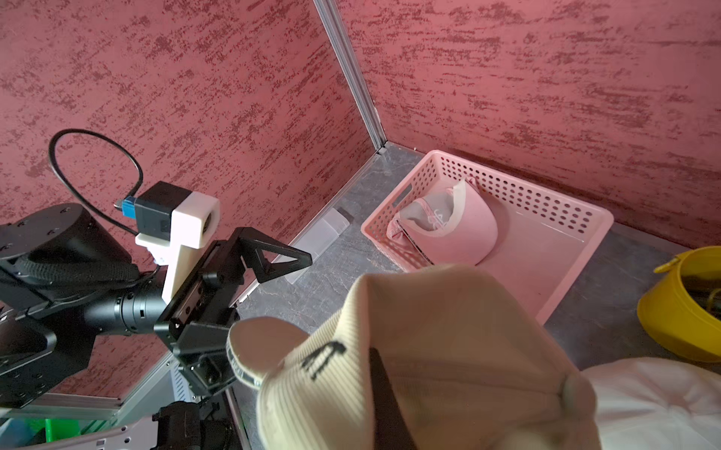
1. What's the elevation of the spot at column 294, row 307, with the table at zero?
0.000 m.
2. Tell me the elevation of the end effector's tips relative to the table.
0.399 m.
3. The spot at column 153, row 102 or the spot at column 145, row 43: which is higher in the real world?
The spot at column 145, row 43.
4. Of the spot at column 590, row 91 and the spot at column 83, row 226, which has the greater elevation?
The spot at column 83, row 226.
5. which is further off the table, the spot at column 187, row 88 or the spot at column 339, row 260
The spot at column 187, row 88.
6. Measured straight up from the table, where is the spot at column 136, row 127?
0.406 m.
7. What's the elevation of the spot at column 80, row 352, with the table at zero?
0.369 m.
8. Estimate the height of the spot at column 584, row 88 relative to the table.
0.214 m.
